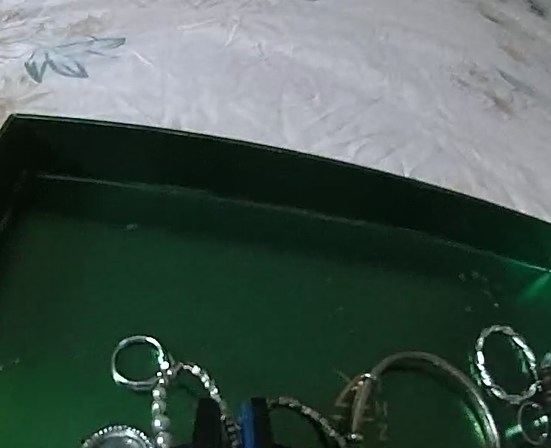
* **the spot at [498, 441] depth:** 0.149m
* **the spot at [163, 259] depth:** 0.173m
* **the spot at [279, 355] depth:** 0.158m
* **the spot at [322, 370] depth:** 0.158m
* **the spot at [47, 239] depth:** 0.164m
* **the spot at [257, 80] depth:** 0.283m
